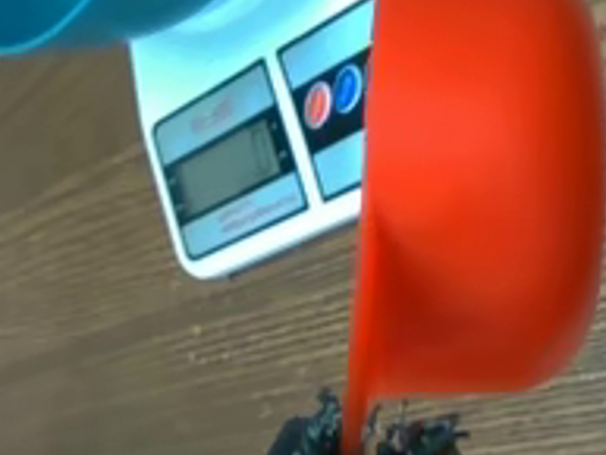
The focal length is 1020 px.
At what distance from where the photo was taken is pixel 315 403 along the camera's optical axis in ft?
1.206

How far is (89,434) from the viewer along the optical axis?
0.463 m

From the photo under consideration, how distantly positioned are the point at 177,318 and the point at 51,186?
0.110 m

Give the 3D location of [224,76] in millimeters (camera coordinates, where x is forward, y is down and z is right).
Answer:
(370, -55, -28)

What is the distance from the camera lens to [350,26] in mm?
327

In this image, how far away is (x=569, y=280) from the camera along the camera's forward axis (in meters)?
0.098

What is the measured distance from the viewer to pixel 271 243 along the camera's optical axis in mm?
362

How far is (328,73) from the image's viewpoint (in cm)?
33.6

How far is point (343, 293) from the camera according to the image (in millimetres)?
358

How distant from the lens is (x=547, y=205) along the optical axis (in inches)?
3.77

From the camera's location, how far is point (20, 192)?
0.510 m

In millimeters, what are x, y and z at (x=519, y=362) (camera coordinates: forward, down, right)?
(102, 13, 22)

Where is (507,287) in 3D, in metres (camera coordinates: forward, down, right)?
(0.097, 0.006, 0.020)
